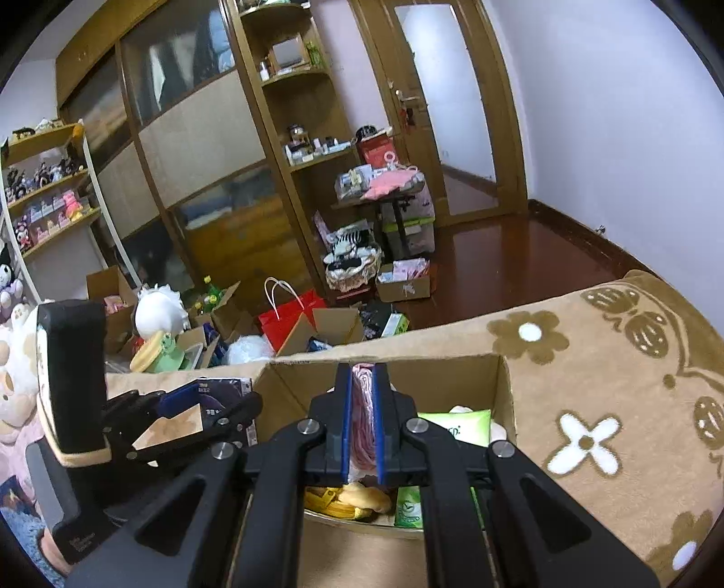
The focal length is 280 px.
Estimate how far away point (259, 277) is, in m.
1.462
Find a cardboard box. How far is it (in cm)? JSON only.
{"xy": [338, 325], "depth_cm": 87.6}
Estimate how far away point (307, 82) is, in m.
1.049
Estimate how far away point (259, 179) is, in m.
1.207
